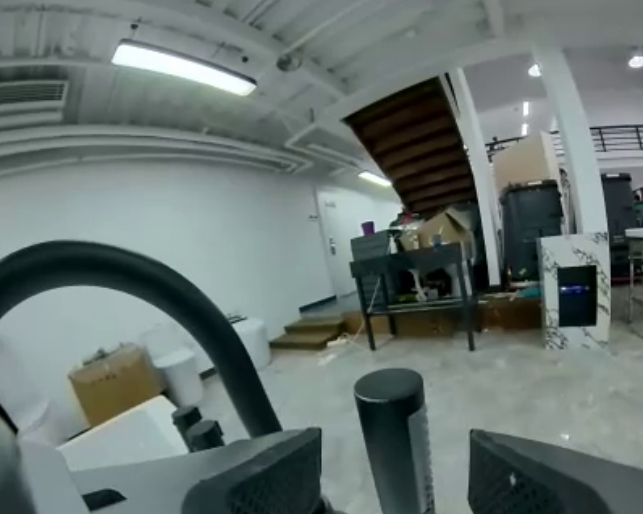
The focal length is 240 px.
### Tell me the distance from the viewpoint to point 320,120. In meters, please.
It's roughly 3.003 meters from the lens.

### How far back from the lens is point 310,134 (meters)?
The camera is 3.493 meters from point 310,134.

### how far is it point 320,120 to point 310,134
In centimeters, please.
50.8 centimeters

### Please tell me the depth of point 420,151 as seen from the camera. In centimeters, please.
That's 326.0 centimeters.

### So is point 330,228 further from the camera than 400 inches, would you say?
no

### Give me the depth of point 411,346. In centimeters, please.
Estimated at 199.1 centimeters.

